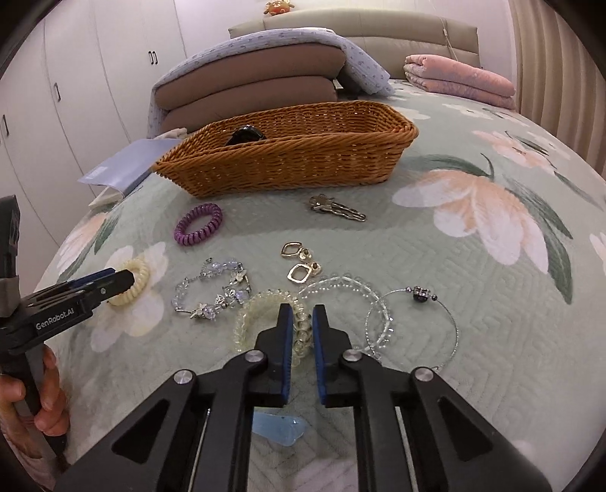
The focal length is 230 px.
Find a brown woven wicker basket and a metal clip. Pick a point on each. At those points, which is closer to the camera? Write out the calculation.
Brown woven wicker basket: at (354, 142), depth ≈ 17.4 cm
Metal clip: at (320, 202), depth ≈ 21.0 cm
Depths: 17.4 < 21.0
Answer: brown woven wicker basket
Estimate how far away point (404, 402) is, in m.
0.062
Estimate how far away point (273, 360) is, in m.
0.078
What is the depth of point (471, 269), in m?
0.139
